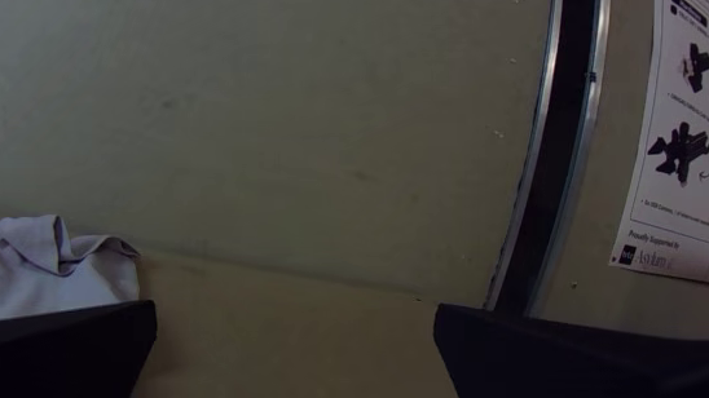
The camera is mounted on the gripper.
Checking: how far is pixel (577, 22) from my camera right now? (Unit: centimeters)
58.1
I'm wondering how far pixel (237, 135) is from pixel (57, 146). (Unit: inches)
9.8
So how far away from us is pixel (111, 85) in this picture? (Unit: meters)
0.492
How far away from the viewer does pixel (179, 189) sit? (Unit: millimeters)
530
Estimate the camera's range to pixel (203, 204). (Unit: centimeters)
53.9
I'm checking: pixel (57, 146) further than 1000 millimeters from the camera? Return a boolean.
false
